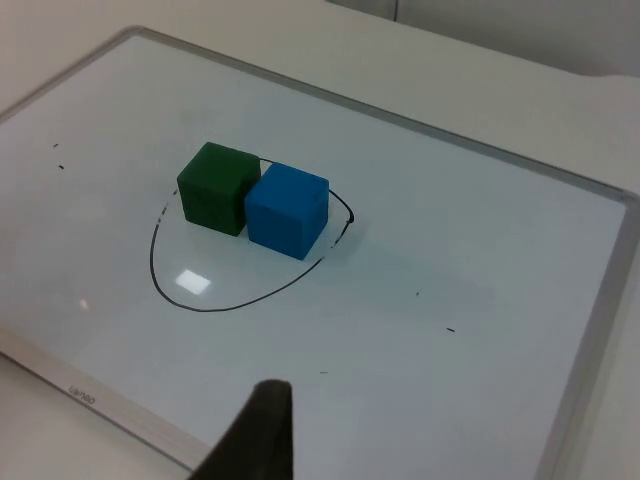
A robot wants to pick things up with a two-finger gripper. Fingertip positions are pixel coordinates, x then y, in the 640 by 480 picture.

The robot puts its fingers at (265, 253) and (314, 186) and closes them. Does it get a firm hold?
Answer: Yes

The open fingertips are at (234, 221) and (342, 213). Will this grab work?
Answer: No

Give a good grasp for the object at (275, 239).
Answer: [[250, 244], [337, 201]]

